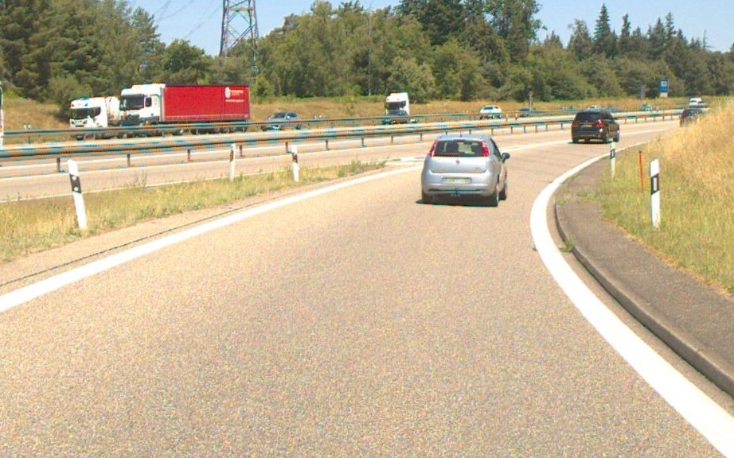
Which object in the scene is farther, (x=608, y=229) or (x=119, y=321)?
(x=608, y=229)

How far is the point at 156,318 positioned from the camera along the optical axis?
10938mm

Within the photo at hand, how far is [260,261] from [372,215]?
8688 mm

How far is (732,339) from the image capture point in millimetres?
9890

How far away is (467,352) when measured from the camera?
384 inches

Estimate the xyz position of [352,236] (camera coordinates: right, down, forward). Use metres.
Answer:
(-0.22, 0.11, 19.80)

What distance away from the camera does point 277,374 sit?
337 inches

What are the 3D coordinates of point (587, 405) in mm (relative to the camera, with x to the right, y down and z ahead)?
(1349, 1022, 7910)

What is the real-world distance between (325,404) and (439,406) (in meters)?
0.67

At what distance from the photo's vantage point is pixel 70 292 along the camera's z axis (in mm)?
12540

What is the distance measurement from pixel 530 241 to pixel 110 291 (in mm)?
9120

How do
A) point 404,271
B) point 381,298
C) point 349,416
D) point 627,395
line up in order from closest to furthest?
point 349,416 < point 627,395 < point 381,298 < point 404,271

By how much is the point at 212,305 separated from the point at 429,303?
2.12 metres

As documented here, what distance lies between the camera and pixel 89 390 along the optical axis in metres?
7.84

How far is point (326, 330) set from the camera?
10.6 meters

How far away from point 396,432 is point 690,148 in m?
31.0

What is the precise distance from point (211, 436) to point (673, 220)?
1384 cm

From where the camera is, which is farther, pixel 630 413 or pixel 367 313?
pixel 367 313

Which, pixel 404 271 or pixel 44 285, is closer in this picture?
pixel 44 285

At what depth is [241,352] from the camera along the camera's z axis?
9.47 m

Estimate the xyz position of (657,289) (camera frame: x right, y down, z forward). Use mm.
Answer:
(2950, 584, 13017)

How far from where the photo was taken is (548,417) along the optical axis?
757 centimetres

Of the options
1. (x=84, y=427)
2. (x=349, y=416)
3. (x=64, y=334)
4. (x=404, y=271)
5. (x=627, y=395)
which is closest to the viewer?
(x=84, y=427)
